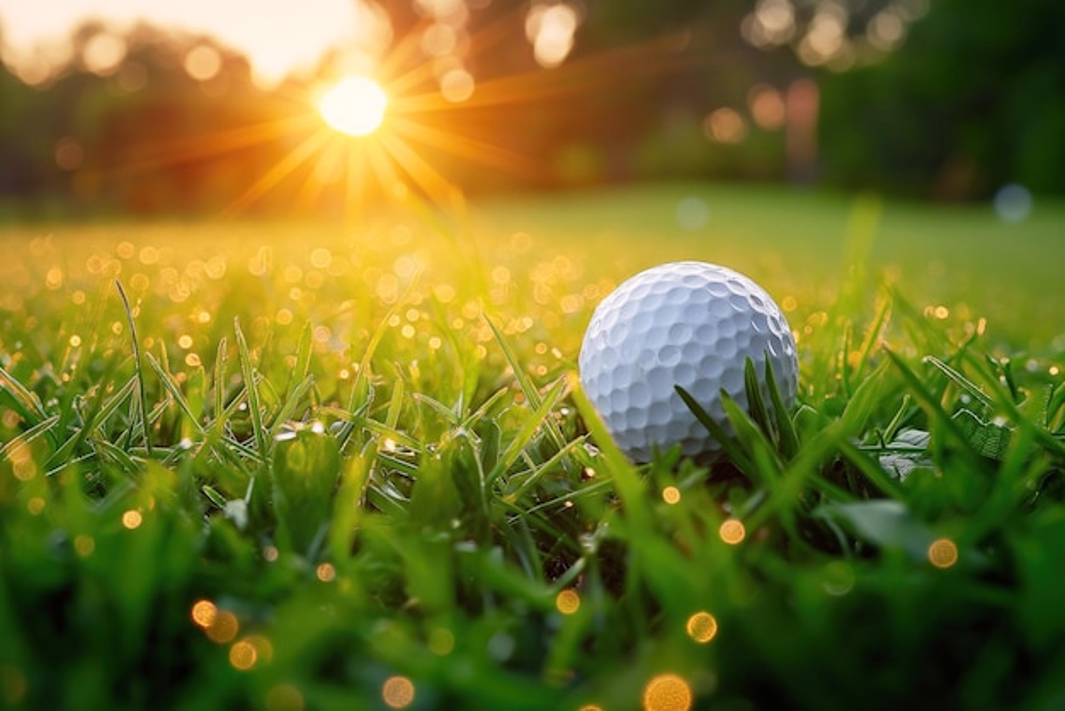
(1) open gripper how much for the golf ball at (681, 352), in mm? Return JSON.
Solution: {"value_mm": 42}
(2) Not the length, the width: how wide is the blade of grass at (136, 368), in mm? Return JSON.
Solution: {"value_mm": 2}
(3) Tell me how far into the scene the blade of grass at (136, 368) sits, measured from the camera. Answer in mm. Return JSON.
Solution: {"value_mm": 249}
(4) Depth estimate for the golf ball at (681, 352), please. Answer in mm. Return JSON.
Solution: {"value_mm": 256}
